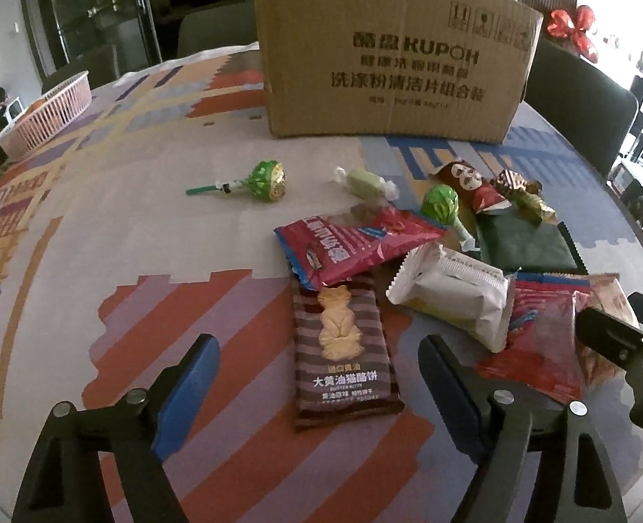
Please identify which of the point at (x=258, y=71) and the point at (x=295, y=395) is nearest the camera. The point at (x=295, y=395) is nearer.
Find the distance between the point at (x=448, y=70) and the camera. Looks like 178 millimeters.
Camera-to-point at (x=92, y=224) range? Looks like 185 millimeters.
I want to know how far the point at (x=376, y=280) is from the camera. Somewhere near 152 millimeters.
Quick one: depth of the point at (x=243, y=53)? The point at (x=243, y=53) sits about 464 millimeters away.
how far away is the point at (x=555, y=231) from the point at (x=376, y=280) I get 145 millimeters.
how far the point at (x=258, y=71) from the point at (x=92, y=224) Close to 331 millimeters.
